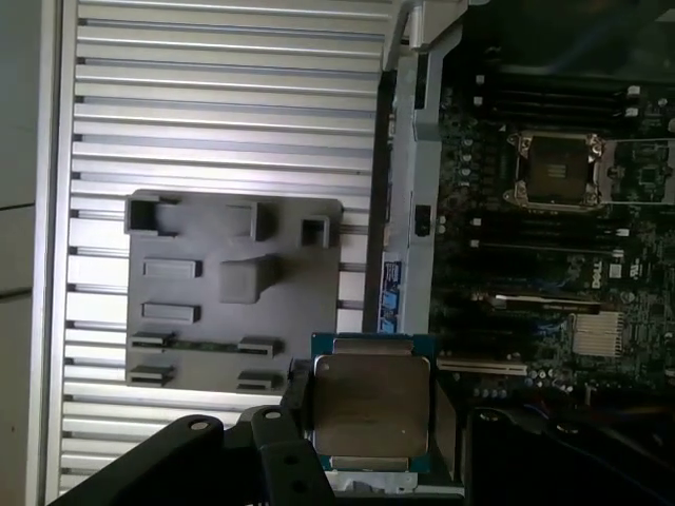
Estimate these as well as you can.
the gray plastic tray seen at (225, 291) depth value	12 inches
